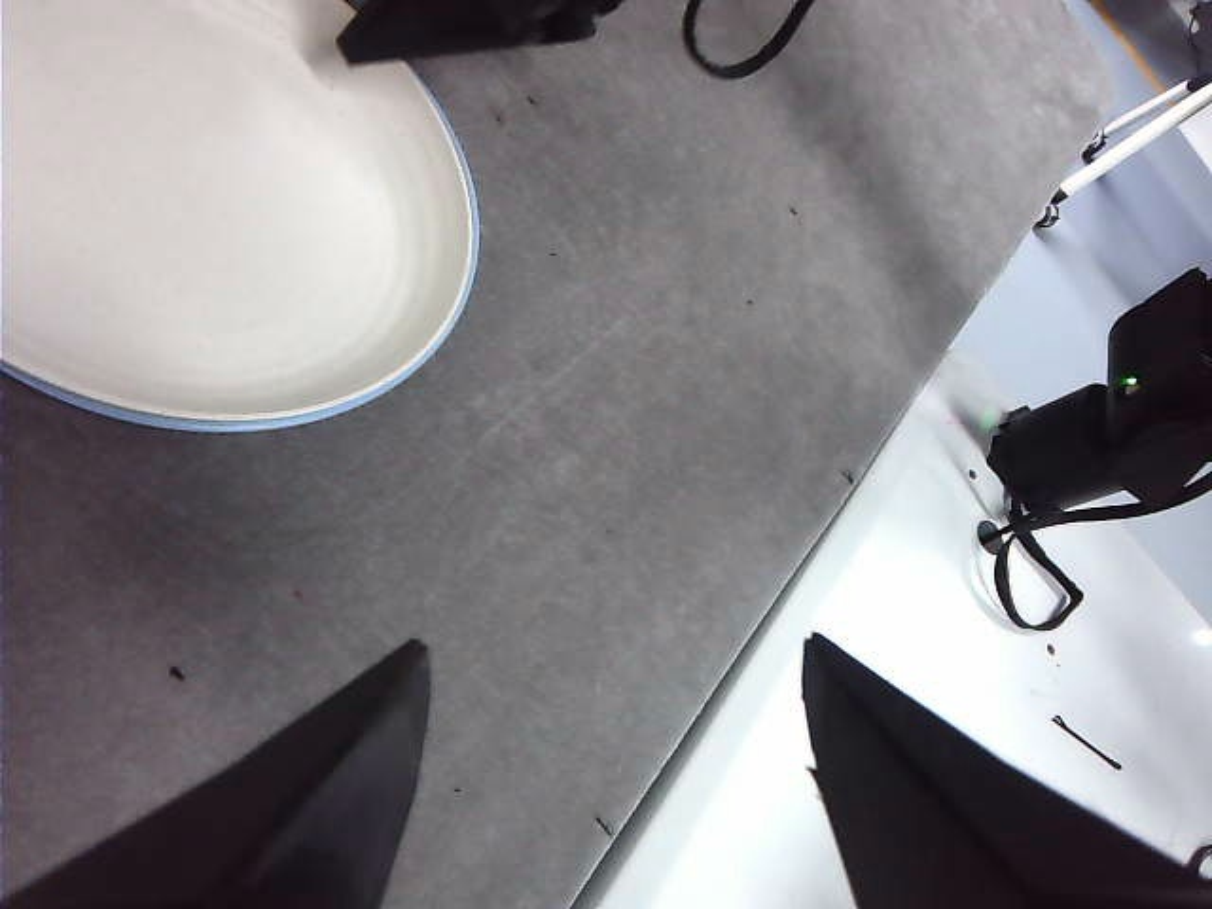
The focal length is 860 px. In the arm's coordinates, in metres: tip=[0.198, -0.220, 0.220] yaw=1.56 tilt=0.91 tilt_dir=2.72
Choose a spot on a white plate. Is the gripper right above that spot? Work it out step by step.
White plate: pixel (190, 209)
Going straight down, the gripper lands at: (353, 787)
Gap right in the picture ≈ -0.086 m
Gap up in the picture ≈ 0.189 m
Picture right, in the arm's axes = (cos(yaw), sin(yaw)) = (cos(1.56), sin(1.56)) = (0.011, 1.000)
Picture up, in the arm's axes = (-sin(yaw), cos(yaw)) = (-1.000, 0.011)
Move = gap right * picture right + gap up * picture up = -0.086 * (0.011, 1.000) + 0.189 * (-1.000, 0.011) = (-0.190, -0.084) m
Goal = tip + move = (0.198, -0.220) + (-0.190, -0.084) = (0.008, -0.304) m
Distance to move = sqrt((-0.190)^2 + (-0.084)^2) = 0.208 m
Lined up (within 0.02 m)? 0.208 >= 0.02, so no
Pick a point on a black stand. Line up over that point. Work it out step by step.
Black stand: pixel (1110, 425)
Going straight down, the gripper lands at: (353, 787)
Gap right in the picture ≈ 0.371 m
Gap up in the picture ≈ 0.192 m
Picture right, in the arm's axes = (cos(yaw), sin(yaw)) = (cos(1.56), sin(1.56)) = (0.011, 1.000)
Picture up, in the arm's axes = (-sin(yaw), cos(yaw)) = (-1.000, 0.011)
Move = gap right * picture right + gap up * picture up = 0.371 * (0.011, 1.000) + 0.192 * (-1.000, 0.011) = (-0.188, 0.373) m
Goal = tip + move = (0.198, -0.220) + (-0.188, 0.373) = (0.010, 0.153) m
Distance to move = sqrt((-0.188)^2 + 0.373^2) = 0.418 m
Already lined up (within 0.02 m)? 0.418 >= 0.02, so no
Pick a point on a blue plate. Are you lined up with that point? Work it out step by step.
Blue plate: pixel (249, 421)
Going straight down, the gripper lands at: (353, 787)
Gap right in the picture ≈ -0.054 m
Gap up in the picture ≈ 0.098 m
Picture right, in the arm's axes = (cos(yaw), sin(yaw)) = (cos(1.56), sin(1.56)) = (0.011, 1.000)
Picture up, in the arm's axes = (-sin(yaw), cos(yaw)) = (-1.000, 0.011)
Move = gap right * picture right + gap up * picture up = -0.054 * (0.011, 1.000) + 0.098 * (-1.000, 0.011) = (-0.099, -0.053) m
Goal = tip + move = (0.198, -0.220) + (-0.099, -0.053) = (0.099, -0.273) m
Distance to move = sqrt((-0.099)^2 + (-0.053)^2) = 0.112 m
Lined up (within 0.02 m)? 0.112 >= 0.02, so no
